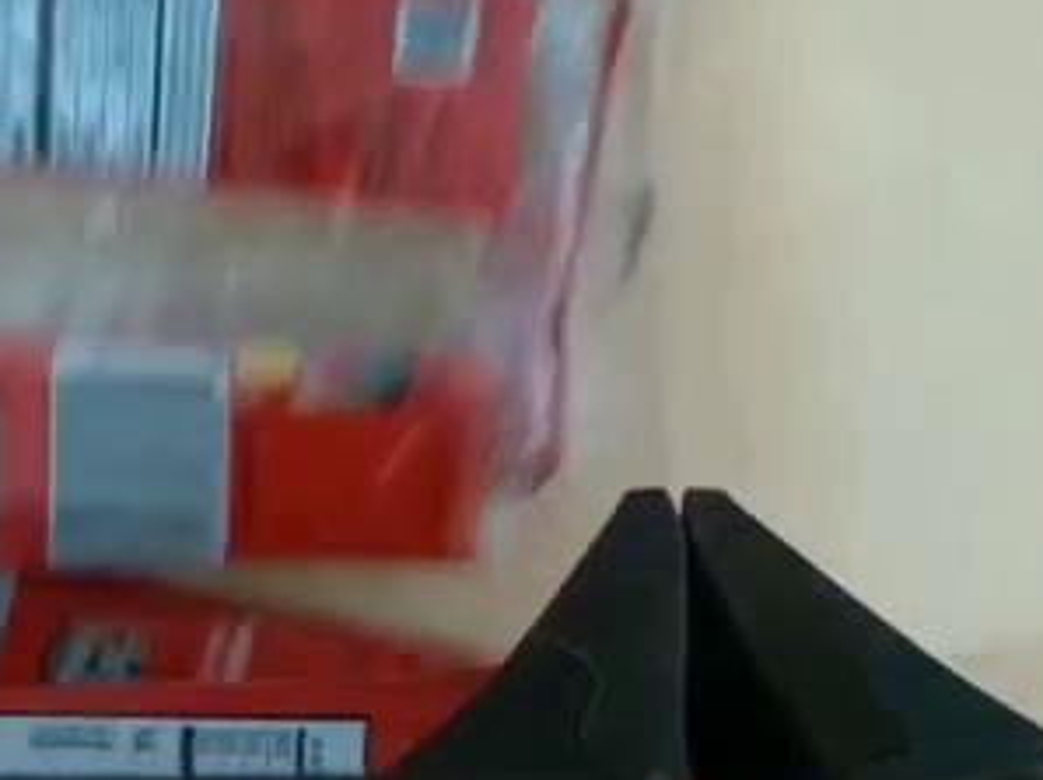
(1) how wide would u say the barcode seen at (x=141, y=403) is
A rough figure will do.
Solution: 1 in.
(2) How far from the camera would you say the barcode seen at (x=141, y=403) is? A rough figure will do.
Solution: 7 in.
